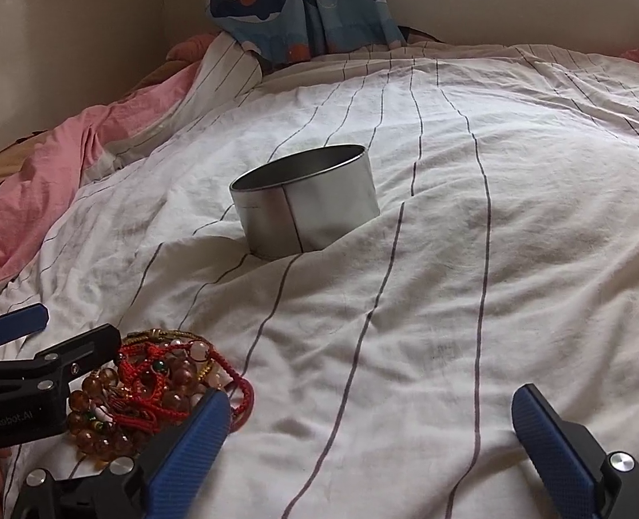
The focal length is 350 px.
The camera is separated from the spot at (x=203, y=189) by 33 cm.
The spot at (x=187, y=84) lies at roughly 69 cm from the camera.
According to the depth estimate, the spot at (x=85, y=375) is 16 cm from the camera.
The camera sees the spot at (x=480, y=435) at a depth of 10 cm.
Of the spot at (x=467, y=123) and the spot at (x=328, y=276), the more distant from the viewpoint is the spot at (x=467, y=123).
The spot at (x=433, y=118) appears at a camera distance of 42 cm.
